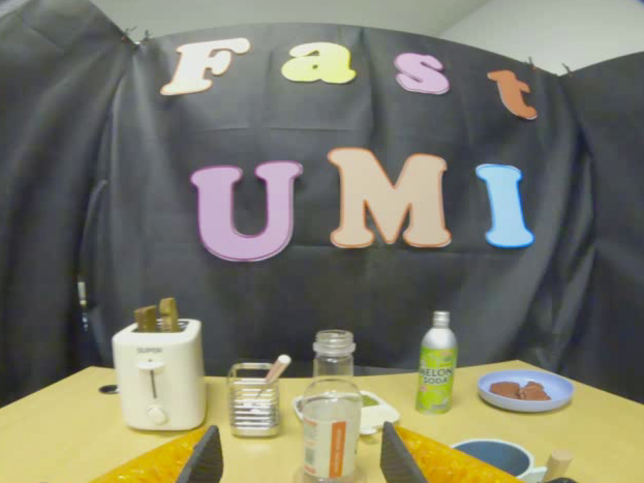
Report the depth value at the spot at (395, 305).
891 mm
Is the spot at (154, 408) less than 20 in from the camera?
Yes
